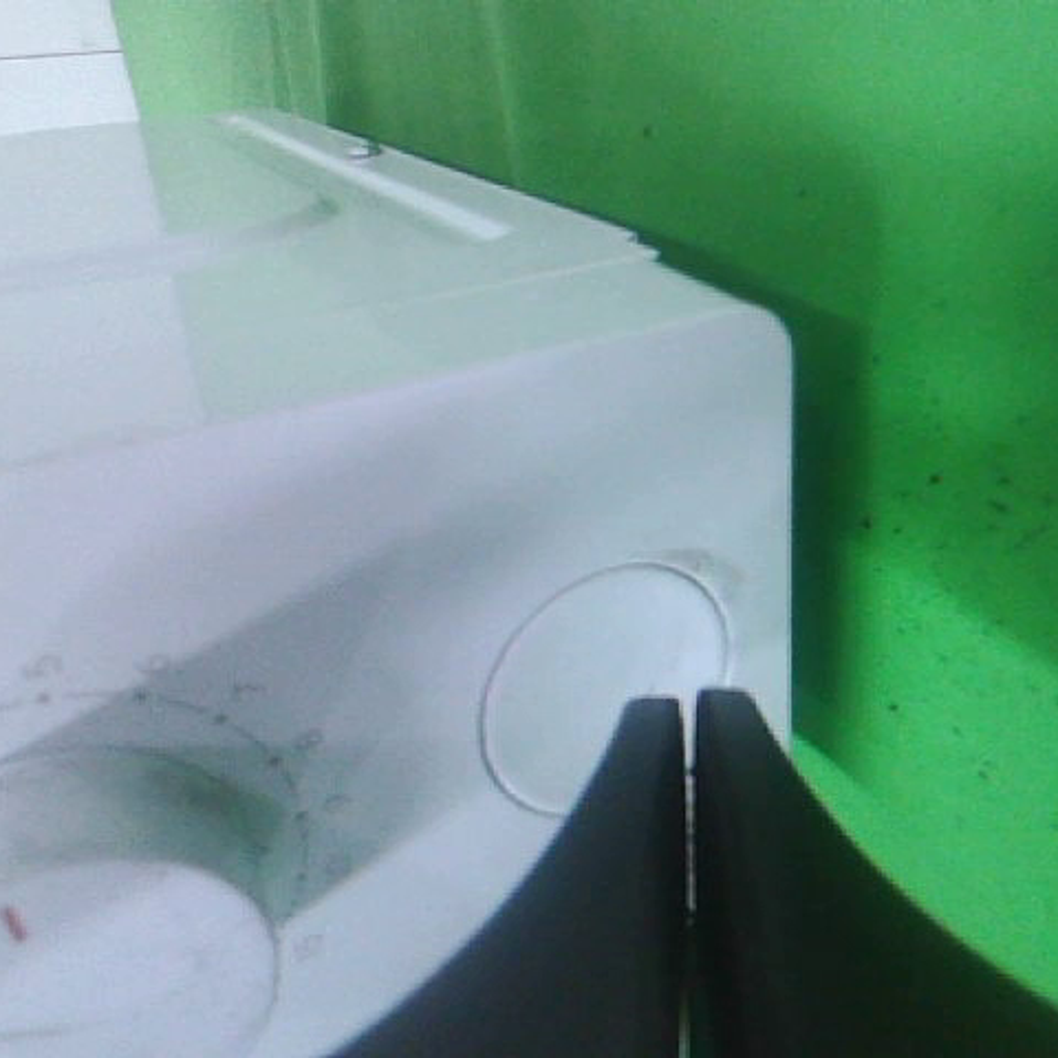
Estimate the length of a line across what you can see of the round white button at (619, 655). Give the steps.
Actual size ≈ 3.3 cm
Edge pixels: (485, 765), (704, 586)
Size in the image = √((704 − 485)² + (765 − 586)²) = 283 px
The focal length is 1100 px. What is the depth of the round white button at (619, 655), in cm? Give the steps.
Distance = focal length × actual size / size in the image = 1100 × 3.3 / 283 = 12.8 cm
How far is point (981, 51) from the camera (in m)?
0.123
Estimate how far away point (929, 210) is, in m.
0.135
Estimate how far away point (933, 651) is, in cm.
15.1
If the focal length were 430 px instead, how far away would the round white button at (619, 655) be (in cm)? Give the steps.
Distance = focal length × actual size / size in the image = 430 × 3.3 / 283 = 5.0 cm
